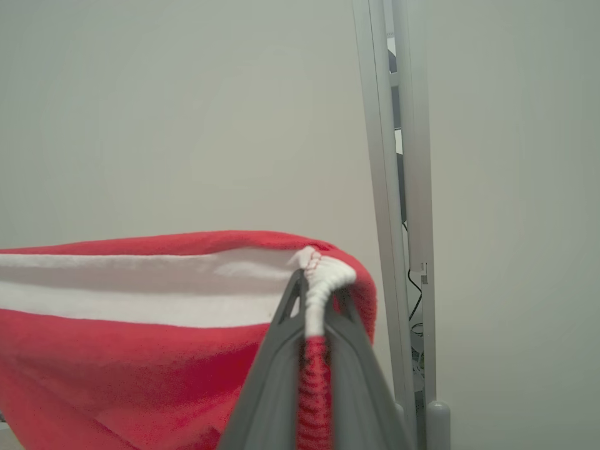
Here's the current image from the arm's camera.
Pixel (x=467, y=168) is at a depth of 38.4 centimeters.
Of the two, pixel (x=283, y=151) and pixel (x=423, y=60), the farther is pixel (x=283, y=151).
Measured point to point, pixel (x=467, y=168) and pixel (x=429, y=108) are 8.8 centimeters apart.
